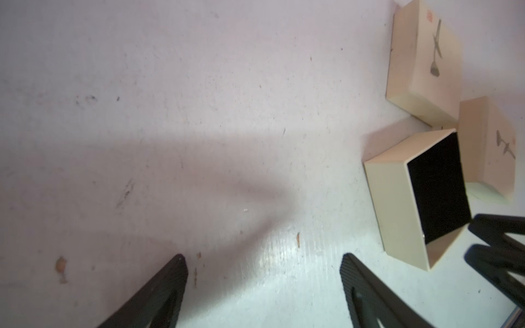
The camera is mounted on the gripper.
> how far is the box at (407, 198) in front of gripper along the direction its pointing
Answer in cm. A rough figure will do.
Approx. 5 centimetres.
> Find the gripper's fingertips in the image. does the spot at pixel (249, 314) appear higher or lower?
In the image, the spot at pixel (249, 314) appears lower than the gripper's fingertips.
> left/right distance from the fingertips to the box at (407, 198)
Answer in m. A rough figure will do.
For the box at (407, 198): 0.11 metres to the right.
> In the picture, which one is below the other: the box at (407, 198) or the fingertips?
The fingertips appear below the box at (407, 198) in the picture.
